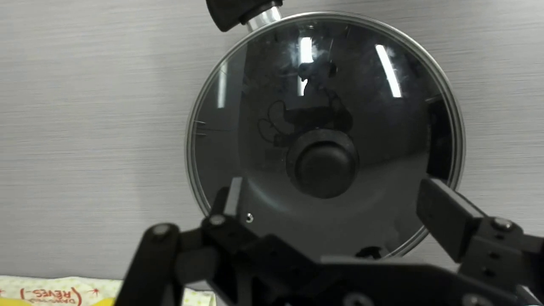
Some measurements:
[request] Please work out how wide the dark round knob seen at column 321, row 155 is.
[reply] 5.5 centimetres
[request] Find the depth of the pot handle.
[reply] 27.1 centimetres
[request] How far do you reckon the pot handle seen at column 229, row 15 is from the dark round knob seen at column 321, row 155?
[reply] 14.7 centimetres
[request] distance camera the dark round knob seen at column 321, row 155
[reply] 23.9 centimetres
